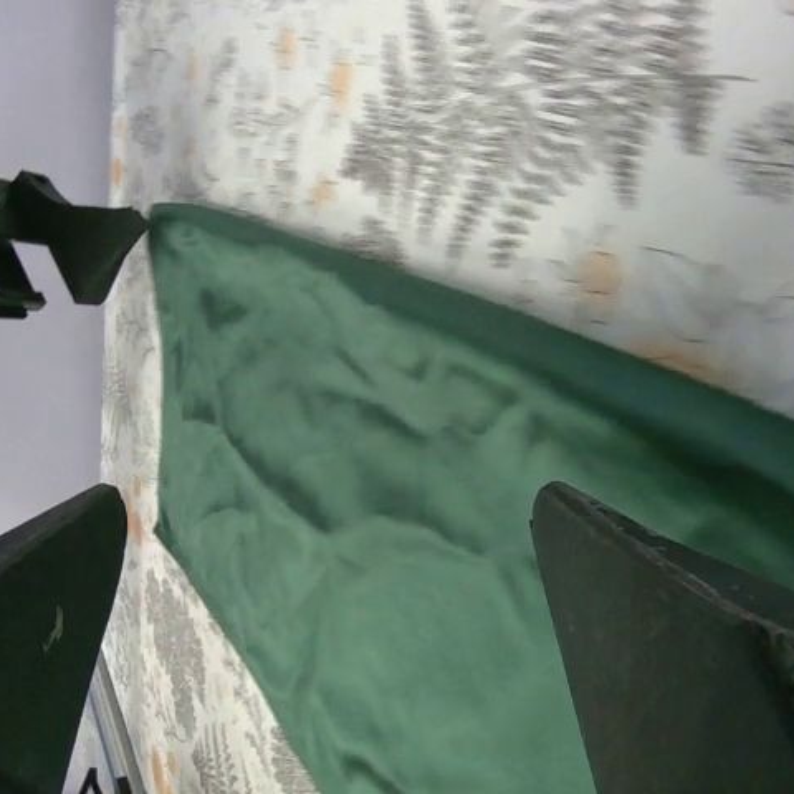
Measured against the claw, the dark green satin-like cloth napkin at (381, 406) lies right.
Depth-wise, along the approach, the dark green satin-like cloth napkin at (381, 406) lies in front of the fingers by 9cm.
